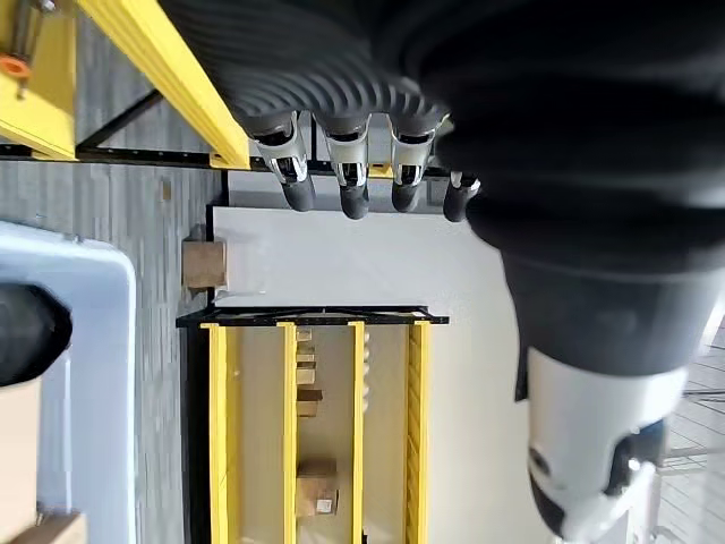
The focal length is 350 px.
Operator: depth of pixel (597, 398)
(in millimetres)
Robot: The camera is 76 mm from pixel (597, 398).
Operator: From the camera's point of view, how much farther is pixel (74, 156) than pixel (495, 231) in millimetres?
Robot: 596 mm behind.
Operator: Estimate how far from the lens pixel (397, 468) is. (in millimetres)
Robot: 1823 mm from the camera.
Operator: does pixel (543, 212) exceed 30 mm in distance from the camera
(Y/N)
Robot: Y
